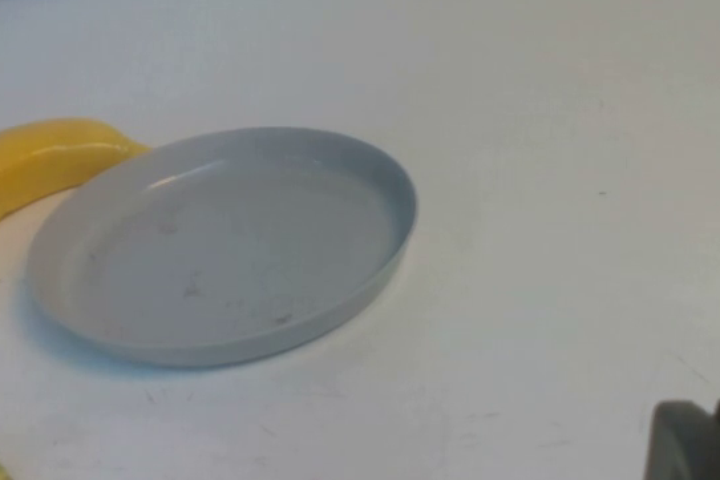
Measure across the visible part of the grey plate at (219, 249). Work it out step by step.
Actual size ≈ 19.0 cm
Opposite edges: (31, 286), (415, 209)
Size in pixels = √((415 - 31)² + (286 - 209)²) = 392 px
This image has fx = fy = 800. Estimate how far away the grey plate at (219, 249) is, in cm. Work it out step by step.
Distance from the camera = focal length · actual size / size in pixels = 800 · 19.0 / 392 = 38.8 cm
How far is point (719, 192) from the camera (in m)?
0.44
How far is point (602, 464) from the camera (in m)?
0.30
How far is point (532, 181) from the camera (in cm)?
45.9
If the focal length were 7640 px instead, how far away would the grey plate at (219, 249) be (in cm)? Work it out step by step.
Distance from the camera = focal length · actual size / size in pixels = 7640 · 19.0 / 392 = 370.3 cm
